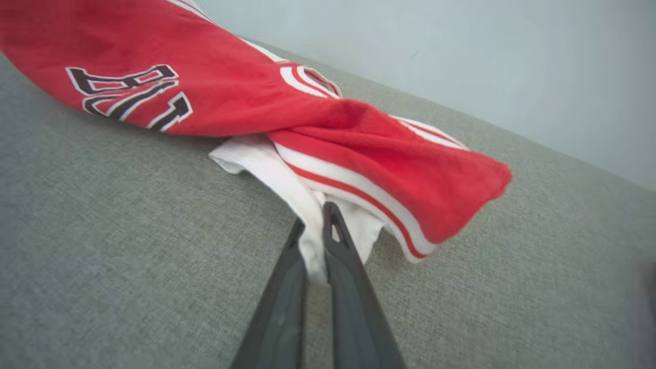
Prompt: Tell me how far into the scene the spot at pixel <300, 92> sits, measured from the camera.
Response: 13.6 centimeters.

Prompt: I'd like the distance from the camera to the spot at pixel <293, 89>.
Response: 13.8 centimeters.

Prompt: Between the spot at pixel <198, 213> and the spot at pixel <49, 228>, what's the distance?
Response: 6.9 centimeters.

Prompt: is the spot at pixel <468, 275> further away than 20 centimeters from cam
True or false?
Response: False.

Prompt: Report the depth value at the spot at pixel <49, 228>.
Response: 11.3 centimeters.

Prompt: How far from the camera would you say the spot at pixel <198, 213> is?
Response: 12.7 centimeters.

